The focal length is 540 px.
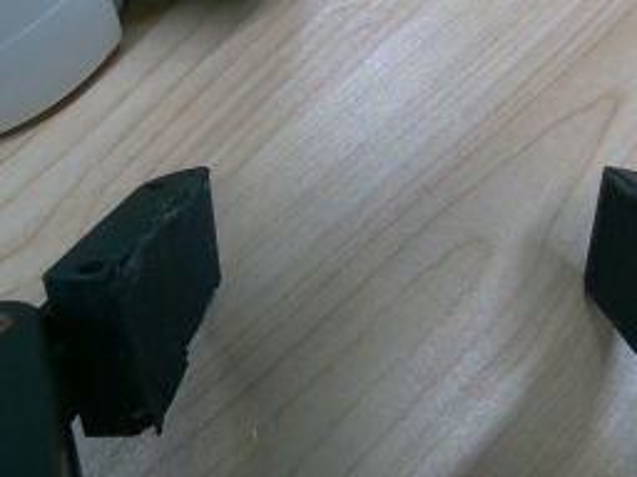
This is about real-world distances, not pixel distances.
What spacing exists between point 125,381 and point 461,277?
63 mm

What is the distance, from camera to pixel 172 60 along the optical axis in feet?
0.43

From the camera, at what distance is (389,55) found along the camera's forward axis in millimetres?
126

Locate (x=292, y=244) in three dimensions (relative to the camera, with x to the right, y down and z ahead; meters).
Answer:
(-0.005, 0.001, 0.109)

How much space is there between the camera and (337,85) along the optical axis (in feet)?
0.41

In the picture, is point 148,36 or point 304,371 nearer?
point 304,371

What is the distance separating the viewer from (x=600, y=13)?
0.418 ft

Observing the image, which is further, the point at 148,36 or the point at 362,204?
the point at 148,36

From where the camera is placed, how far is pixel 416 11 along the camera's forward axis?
131mm

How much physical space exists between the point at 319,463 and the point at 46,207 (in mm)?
76

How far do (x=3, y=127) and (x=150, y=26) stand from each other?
41mm

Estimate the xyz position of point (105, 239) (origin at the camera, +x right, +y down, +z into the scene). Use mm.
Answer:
(-27, 0, 73)

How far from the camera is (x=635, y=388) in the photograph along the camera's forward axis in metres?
0.09

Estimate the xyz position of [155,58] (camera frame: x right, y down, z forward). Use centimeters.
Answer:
(-3.8, -4.3, 13.0)

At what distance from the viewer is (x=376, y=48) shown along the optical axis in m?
0.13

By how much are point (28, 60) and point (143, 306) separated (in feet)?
0.22

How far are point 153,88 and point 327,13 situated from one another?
0.150ft

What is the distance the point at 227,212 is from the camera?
0.11 metres

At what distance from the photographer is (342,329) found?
10.2cm

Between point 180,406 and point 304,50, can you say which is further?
point 304,50

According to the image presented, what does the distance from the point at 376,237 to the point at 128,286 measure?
5.4 centimetres
